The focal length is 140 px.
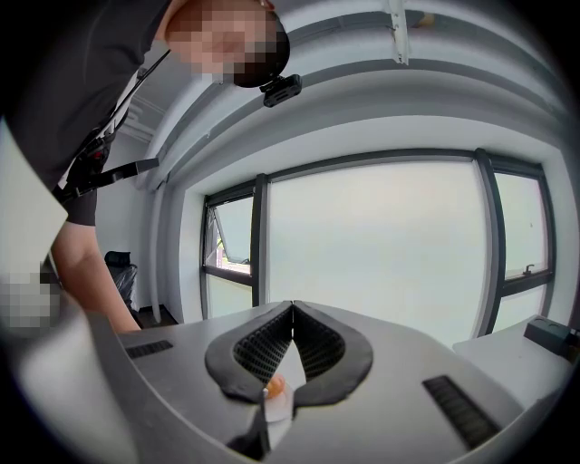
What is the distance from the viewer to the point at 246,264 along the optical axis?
142.1 cm

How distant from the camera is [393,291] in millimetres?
676

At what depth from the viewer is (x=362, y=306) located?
75.0 cm

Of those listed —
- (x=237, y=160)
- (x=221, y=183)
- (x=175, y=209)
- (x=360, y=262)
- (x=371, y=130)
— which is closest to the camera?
(x=371, y=130)

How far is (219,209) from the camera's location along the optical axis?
60.81 inches

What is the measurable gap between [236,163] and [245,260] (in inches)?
38.56

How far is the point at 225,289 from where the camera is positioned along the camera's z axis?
1.306 metres

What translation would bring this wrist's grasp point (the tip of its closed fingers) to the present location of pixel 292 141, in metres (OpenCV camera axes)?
(0.008, -0.553, 0.583)

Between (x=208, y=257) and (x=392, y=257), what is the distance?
177.7cm

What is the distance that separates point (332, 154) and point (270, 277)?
3.291 feet

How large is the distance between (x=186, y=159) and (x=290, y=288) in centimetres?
162.1

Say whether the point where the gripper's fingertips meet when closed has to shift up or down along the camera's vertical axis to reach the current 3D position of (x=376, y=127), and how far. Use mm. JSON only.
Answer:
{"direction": "up", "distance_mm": 566}

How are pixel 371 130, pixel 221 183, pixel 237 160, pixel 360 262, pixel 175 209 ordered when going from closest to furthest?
pixel 371 130
pixel 360 262
pixel 237 160
pixel 221 183
pixel 175 209

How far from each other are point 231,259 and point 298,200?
3.630 ft

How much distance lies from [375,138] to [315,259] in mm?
821

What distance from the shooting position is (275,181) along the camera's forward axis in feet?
3.617

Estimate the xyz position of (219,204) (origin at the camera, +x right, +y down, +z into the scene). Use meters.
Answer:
(-0.781, -0.289, 1.371)

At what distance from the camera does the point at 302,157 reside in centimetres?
83.9

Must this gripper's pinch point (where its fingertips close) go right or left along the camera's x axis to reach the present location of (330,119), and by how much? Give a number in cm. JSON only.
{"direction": "right", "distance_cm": 20.0}

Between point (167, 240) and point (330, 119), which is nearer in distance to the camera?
point (330, 119)

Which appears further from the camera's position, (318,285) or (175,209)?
(175,209)

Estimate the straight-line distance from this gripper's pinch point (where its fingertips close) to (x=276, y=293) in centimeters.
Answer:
102.8

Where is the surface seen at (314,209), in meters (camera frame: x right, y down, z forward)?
(0.158, -0.148, 0.940)

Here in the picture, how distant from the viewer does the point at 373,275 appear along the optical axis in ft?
2.425

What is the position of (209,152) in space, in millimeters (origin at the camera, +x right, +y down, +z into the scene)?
(-754, -719, 1050)

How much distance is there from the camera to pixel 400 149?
63.4 cm

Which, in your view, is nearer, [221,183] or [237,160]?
[237,160]
